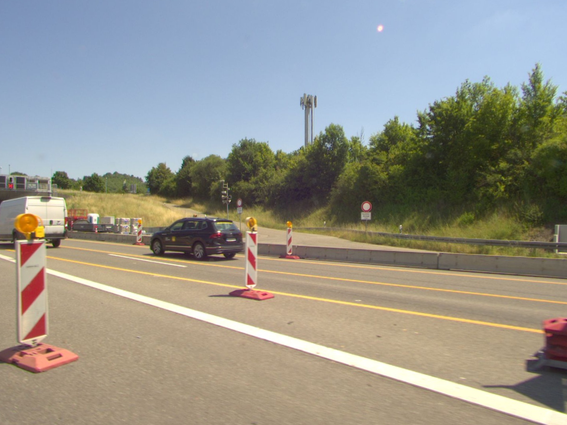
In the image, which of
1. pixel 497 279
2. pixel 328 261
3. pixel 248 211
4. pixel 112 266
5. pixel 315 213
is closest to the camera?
pixel 497 279

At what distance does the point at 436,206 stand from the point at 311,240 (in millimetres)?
10487

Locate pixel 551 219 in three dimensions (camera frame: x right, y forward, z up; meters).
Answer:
(15.46, 22.55, -0.39)

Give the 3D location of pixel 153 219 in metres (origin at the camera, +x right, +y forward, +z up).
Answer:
(-17.71, 53.00, -0.92)

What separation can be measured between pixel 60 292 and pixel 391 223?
2821cm

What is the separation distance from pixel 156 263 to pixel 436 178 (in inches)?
1052

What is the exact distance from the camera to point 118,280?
9.87 m

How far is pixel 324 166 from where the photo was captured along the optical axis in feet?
161

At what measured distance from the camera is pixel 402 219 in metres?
32.4

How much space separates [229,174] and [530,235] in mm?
49264

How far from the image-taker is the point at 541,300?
7902mm

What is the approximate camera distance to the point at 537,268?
11745mm

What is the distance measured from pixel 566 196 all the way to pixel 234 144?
4971 cm

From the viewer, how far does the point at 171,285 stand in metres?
9.17

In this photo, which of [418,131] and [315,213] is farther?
[315,213]

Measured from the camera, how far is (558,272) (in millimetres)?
11422

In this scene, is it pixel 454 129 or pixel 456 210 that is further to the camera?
pixel 454 129

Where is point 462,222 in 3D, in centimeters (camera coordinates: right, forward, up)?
(1220, 2665, -63)

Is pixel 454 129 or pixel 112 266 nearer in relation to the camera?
pixel 112 266

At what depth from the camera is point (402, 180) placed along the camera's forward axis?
1426 inches

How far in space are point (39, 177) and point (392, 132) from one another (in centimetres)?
6654

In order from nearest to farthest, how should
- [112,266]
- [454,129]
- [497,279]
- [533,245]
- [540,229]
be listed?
[497,279] → [112,266] → [533,245] → [540,229] → [454,129]

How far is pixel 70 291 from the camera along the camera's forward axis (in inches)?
324
